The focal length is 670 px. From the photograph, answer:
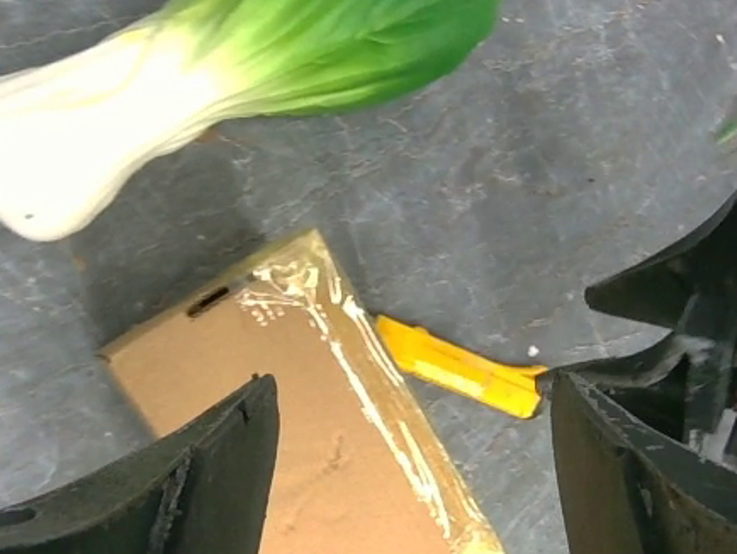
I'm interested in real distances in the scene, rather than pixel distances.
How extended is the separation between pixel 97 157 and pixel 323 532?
16.4 centimetres

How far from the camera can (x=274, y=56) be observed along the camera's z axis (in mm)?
259

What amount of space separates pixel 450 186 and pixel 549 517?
0.672 feet

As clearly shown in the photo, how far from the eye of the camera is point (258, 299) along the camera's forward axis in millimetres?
259

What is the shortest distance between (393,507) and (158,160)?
180 millimetres

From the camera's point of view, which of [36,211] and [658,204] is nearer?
[36,211]

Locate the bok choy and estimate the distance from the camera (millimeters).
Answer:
[245,45], 253 millimeters

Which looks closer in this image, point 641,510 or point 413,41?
point 641,510

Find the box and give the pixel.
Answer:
(311, 461)

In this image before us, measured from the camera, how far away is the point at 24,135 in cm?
22.5

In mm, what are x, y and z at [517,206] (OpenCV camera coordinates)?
(86, -41, 383)

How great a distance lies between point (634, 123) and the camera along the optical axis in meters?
0.431

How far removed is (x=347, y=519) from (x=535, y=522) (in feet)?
0.525

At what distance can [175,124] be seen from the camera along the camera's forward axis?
25.1 centimetres

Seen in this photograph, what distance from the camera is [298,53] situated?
0.864 feet

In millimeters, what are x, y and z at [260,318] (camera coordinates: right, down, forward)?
(-41, 16, 259)

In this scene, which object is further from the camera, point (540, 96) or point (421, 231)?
point (540, 96)

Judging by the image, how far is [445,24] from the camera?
29.5 cm

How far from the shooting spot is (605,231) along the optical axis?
16.35 inches
